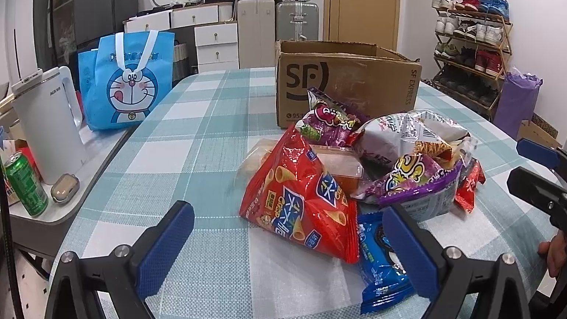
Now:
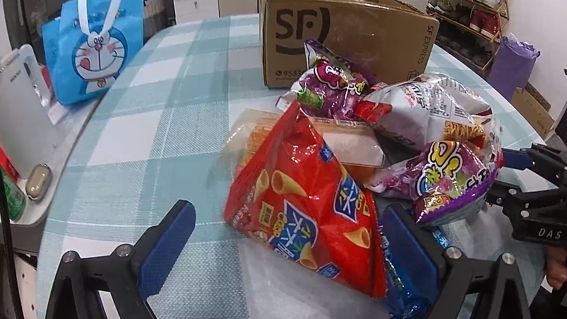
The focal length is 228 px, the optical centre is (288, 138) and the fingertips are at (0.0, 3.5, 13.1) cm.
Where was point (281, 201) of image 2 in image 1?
[281, 187]
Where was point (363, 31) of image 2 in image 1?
[355, 80]
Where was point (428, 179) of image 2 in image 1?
[394, 181]
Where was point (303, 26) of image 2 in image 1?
[307, 77]
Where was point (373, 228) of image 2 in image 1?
[350, 216]
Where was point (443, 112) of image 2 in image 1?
[414, 134]
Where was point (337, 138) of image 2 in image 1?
[327, 157]
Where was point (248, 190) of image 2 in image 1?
[259, 187]
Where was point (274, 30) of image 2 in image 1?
[285, 80]
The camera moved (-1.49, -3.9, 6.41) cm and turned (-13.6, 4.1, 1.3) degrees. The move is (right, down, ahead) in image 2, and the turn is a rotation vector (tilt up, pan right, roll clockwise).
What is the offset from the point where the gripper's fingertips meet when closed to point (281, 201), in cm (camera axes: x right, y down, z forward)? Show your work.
In image 1: (281, 187)
Lens distortion: small
With the camera's turn undone = (281, 187) rotated by (13.6, -4.1, -1.3) degrees = (265, 133)
Shift in y = 133 - 201 = -68 px
Pixels from centre = 133 - 138 = -5 px
Depth = (focal length × move down - pixels from centre × move ahead) / shift = (228 × (-3.9) - (-5) × 6.41) / (-68) = (-889.2 - (-32.05)) / (-68) = -857.15 / (-68) = 12.6 cm
Right of the camera = (x - centre x) × depth / focal length = (281 - 288) × 12.6 / 228 = -0.4 cm
Down from the camera = (y - centre y) × depth / focal length = (201 - 138) × 12.6 / 228 = 3.5 cm
Offset = (right, down, depth) - fingertips = (-0.4, 3.5, 12.6) - (0.0, 3.5, 13.1) = (-0.4, 0.0, -0.5) cm
Between the fingers? yes
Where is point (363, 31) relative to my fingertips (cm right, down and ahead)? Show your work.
In image 1: (355, 80)
Lens distortion: too large to triangulate
Depth ≈ 25.6 cm
Right of the camera ≈ 9.5 cm
Down from the camera ≈ -13.5 cm
Offset = (right, down, depth) - fingertips = (9.5, -13.5, 25.6) - (0.0, 3.5, 13.1) = (9.5, -17.0, 12.5) cm
Between the fingers? no
